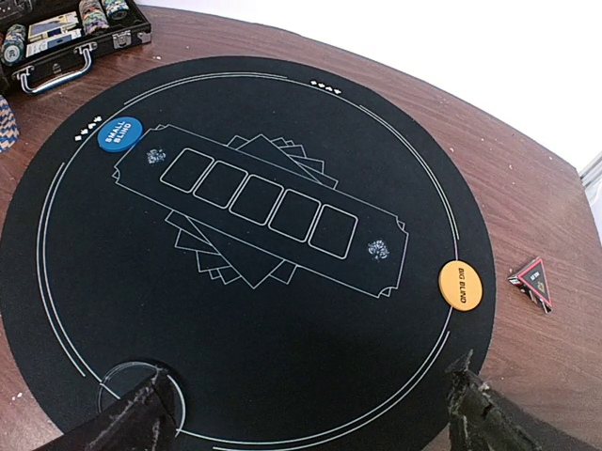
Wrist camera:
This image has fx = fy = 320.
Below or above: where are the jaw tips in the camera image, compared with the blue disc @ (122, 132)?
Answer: In the camera image, the jaw tips are below the blue disc @ (122, 132).
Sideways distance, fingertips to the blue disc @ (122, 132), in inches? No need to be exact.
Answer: 7 inches left, approximately.
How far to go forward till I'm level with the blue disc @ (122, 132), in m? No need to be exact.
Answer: Something like 0.23 meters.
